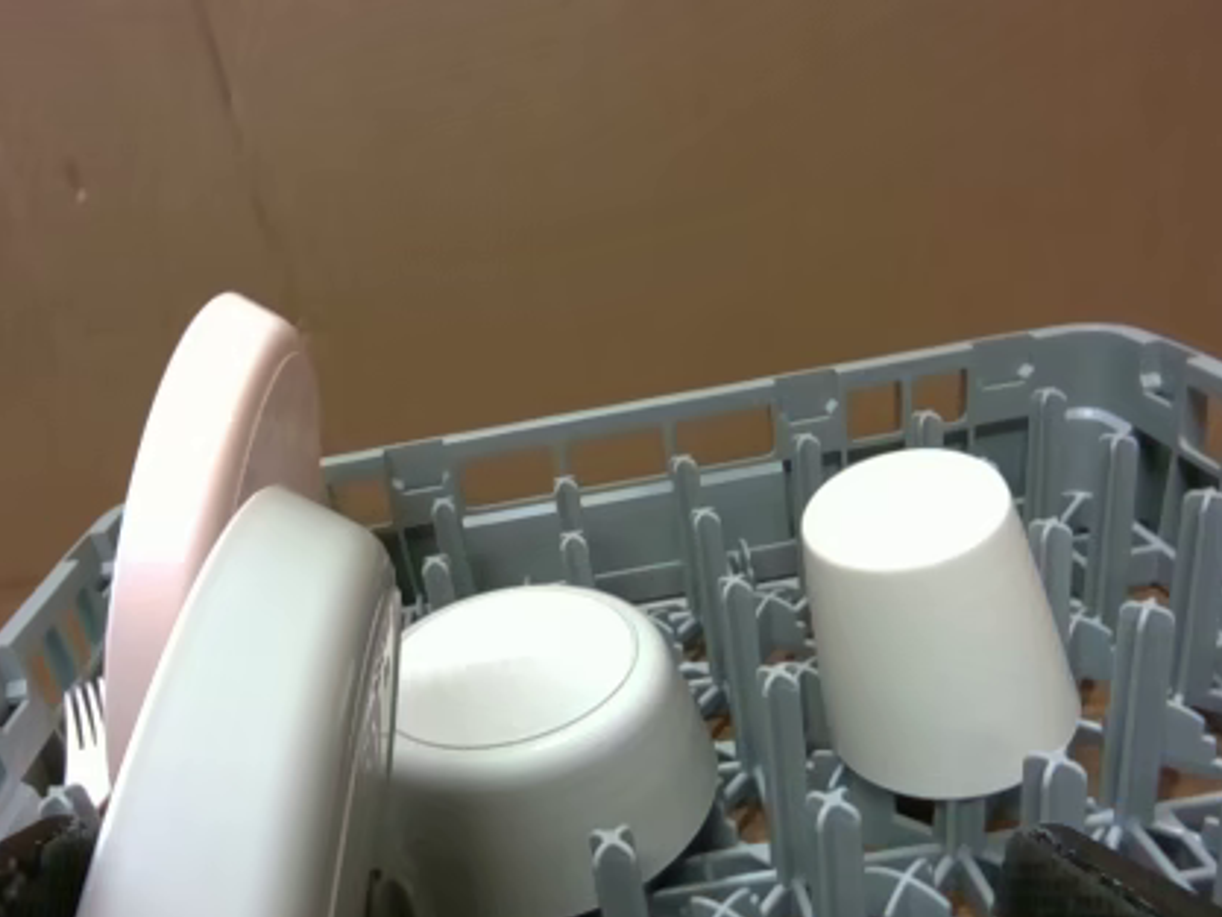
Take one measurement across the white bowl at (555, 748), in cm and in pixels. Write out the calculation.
Physical span: about 10.4 cm
Edge pixels: (497, 592), (592, 909)
Span in pixels = sqrt((592 - 497)^2 + (909 - 592)^2) = 331 px
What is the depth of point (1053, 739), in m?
0.275
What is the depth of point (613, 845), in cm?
21.7
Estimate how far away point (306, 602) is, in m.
0.120
